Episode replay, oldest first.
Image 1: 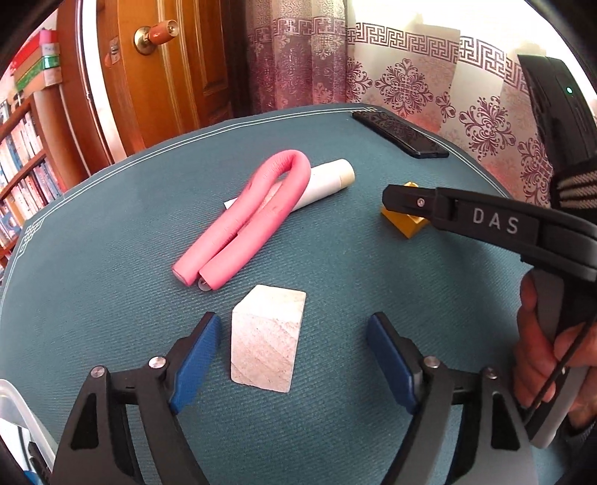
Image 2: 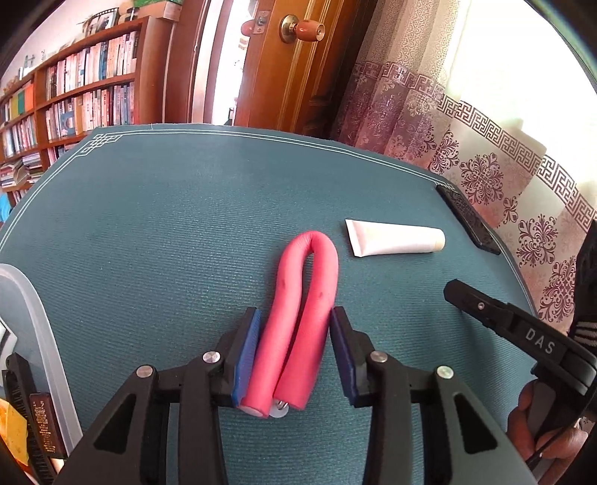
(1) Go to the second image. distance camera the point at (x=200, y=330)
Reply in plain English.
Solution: 0.114 meters.
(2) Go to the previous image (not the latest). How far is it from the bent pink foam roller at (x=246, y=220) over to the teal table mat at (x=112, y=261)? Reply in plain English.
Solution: 0.125 meters or so.
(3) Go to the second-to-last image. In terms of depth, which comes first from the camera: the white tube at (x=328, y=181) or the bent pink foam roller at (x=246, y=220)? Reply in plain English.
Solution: The bent pink foam roller sits closer.
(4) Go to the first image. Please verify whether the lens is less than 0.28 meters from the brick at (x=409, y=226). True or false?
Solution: True.
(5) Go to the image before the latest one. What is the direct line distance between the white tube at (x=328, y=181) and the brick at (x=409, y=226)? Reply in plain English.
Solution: approx 0.067 meters
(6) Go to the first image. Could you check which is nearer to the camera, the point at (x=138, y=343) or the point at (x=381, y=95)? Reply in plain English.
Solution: The closer one is the point at (x=138, y=343).
